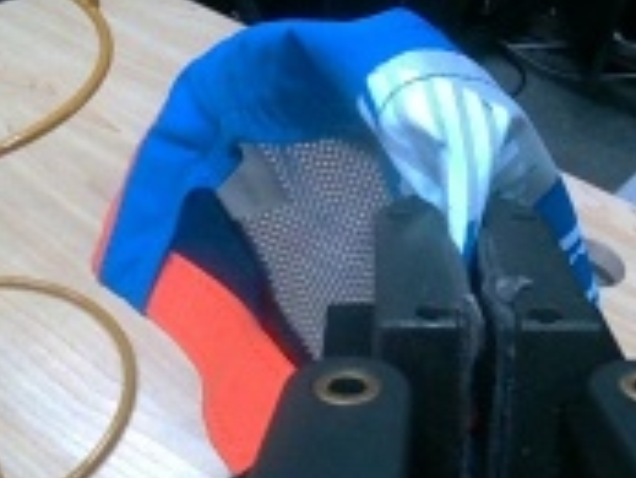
estimated 3D distance, pixel (630, 38) to pixel (545, 432): 212.4 centimetres
camera-nearest of pixel (487, 27) and pixel (545, 432): pixel (545, 432)
distance from pixel (487, 27) to pixel (538, 373): 205.7 centimetres
pixel (465, 9)–pixel (97, 189) distance: 153.9 centimetres
